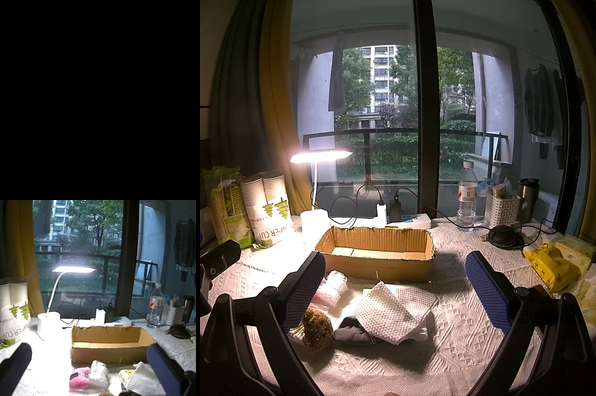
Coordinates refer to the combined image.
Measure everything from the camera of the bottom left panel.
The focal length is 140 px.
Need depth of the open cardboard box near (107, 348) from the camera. 35.2 cm
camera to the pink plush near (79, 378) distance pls 27.2 cm
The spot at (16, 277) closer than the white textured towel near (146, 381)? no
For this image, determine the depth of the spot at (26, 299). 42.8 cm
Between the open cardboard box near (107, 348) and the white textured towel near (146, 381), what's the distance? 13.8 cm
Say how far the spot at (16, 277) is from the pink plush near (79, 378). 35.6 cm
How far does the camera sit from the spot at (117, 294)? 78.5 cm
